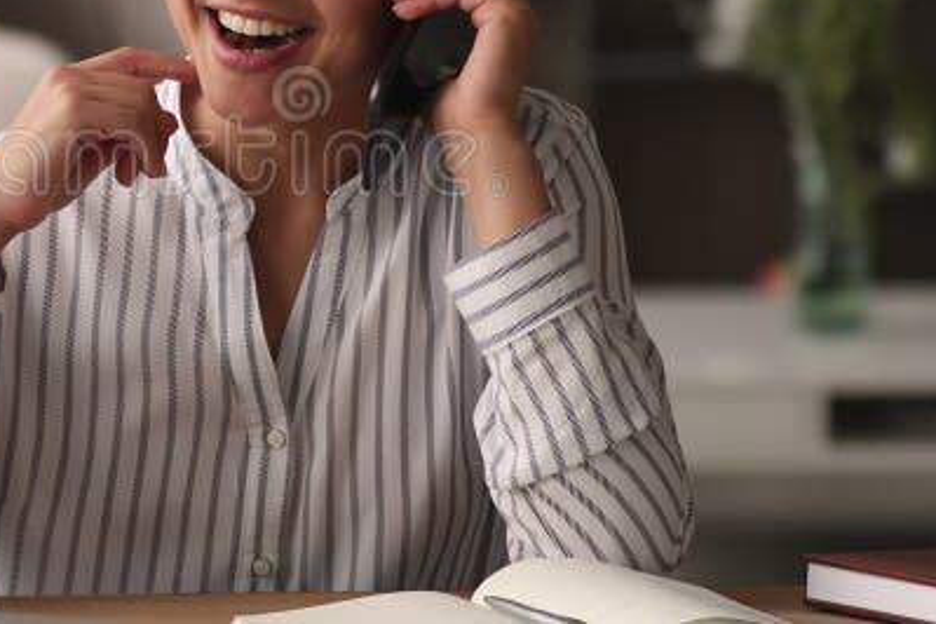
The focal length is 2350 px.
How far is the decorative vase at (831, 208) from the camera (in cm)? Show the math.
Opposite edges: (796, 81), (810, 332)
Actual size: about 35.3 cm
Apparent size = sqrt((810 - 796)^2 + (332 - 81)^2) = 251 px
Depth = focal length * actual size / apparent size = 2350 * 35.3 / 251 = 330.5 cm
